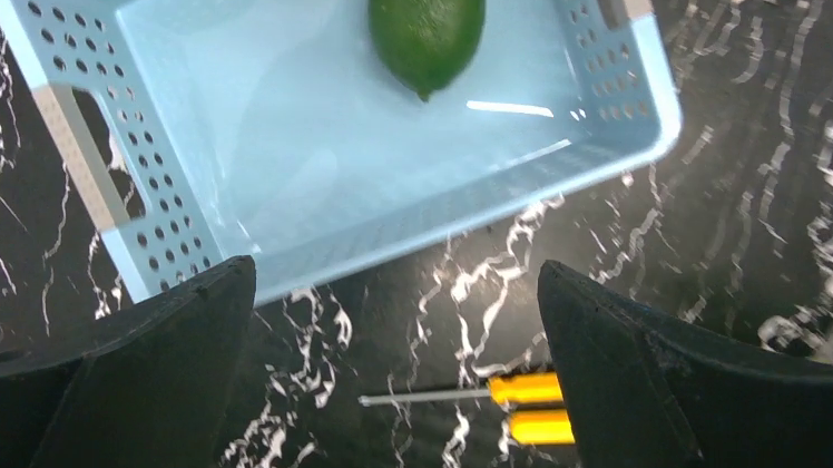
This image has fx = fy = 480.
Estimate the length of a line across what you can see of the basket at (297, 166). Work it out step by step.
Actual span ≈ 31.3 cm
Opposite edges: (46, 122), (679, 122)
Span in pixels = 679 - 46 = 633 px
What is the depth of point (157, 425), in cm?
9.0
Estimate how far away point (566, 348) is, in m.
0.125
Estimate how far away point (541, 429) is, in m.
0.333
